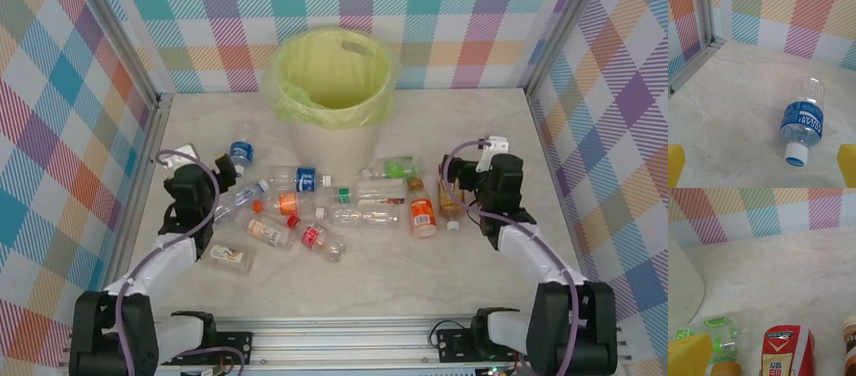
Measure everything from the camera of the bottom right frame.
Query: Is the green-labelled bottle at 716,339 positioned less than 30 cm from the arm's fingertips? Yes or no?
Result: Yes.
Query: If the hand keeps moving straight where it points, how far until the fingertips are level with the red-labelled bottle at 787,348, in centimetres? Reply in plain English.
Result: Measured along the approach axis, the fingertips are short of the red-labelled bottle at 787,348 by 6 cm.
